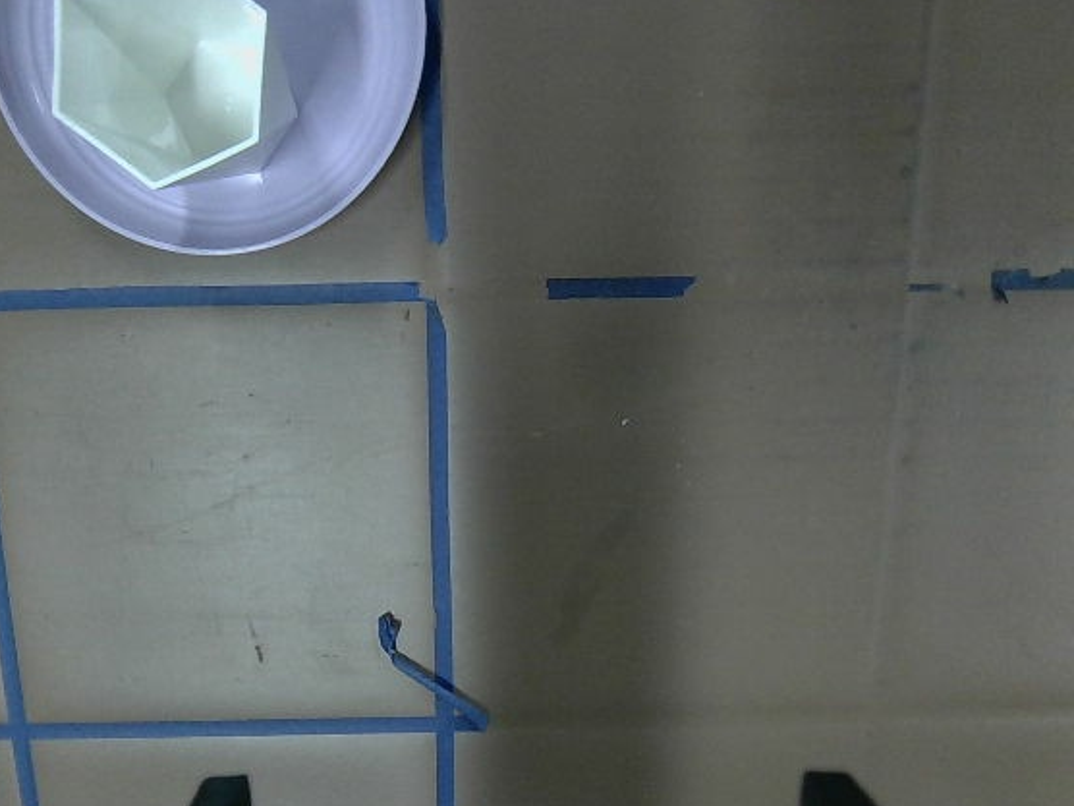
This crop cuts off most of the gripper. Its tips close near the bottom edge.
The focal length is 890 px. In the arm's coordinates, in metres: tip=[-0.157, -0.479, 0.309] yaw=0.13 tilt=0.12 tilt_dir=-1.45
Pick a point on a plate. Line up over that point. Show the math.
Plate: pixel (354, 47)
Spot straight below the gripper: (485, 437)
Offset right in the picture ≈ -0.060 m
Offset up in the picture ≈ 0.187 m
Picture right, in the arm's axes = (cos(yaw), sin(yaw)) = (cos(0.13), sin(0.13)) = (0.992, 0.130)
Picture up, in the arm's axes = (-sin(yaw), cos(yaw)) = (-0.130, 0.992)
Move = offset right × picture right + offset up × picture up = -0.060 × (0.992, 0.130) + 0.187 × (-0.130, 0.992) = (-0.084, 0.178) m
New position = tip + move = (-0.157, -0.479) + (-0.084, 0.178) = (-0.241, -0.301) m
Distance to move = √((-0.084)² + 0.178²) = 0.197 m
Lined up already (within 0.02 m)? 0.197 ≥ 0.02, so no
